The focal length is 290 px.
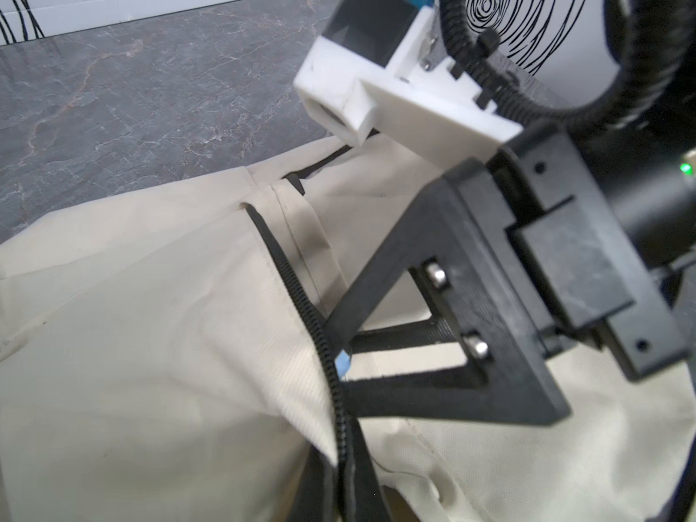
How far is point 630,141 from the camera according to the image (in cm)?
9.2

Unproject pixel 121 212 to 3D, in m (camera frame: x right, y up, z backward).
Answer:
(-0.174, 0.034, -0.219)

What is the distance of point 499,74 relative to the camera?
117 mm

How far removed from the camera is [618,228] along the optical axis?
7.0 cm

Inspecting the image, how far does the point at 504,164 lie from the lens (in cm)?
7.8

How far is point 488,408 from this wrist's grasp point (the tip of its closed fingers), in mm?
46

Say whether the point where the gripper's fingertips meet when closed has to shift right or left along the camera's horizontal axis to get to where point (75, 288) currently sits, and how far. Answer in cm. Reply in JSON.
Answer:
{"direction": "left", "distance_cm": 17.7}

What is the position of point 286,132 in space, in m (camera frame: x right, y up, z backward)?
(-0.070, 0.136, -0.330)

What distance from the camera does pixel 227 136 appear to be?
31.1 cm

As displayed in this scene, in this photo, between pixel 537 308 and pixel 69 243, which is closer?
pixel 537 308

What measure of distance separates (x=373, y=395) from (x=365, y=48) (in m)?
0.117

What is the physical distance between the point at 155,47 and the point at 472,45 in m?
0.408

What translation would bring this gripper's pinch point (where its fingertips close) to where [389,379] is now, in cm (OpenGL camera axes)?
(1.7, 1.4, -0.4)

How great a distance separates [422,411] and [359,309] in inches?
1.39

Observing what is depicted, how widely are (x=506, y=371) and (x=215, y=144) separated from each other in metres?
0.321

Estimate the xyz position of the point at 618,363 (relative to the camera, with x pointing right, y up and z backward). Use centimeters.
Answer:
(6.8, -2.4, -7.5)

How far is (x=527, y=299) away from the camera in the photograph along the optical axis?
0.076 m

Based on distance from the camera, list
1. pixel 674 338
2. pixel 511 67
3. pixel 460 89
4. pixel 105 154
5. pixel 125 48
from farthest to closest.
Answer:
pixel 511 67 > pixel 125 48 > pixel 105 154 > pixel 460 89 > pixel 674 338

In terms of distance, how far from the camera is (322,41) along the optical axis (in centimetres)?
11.3

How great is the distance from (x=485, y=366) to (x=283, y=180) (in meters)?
0.193

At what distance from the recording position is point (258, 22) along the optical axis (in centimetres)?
42.1

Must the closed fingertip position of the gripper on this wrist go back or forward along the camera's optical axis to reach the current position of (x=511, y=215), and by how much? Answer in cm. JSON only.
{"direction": "back", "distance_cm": 1.9}

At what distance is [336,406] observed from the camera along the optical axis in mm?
89

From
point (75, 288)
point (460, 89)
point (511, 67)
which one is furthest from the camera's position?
point (511, 67)

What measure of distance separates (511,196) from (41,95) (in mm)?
438

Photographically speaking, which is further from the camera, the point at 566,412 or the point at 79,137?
the point at 79,137

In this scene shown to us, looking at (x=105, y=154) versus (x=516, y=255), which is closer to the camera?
(x=516, y=255)
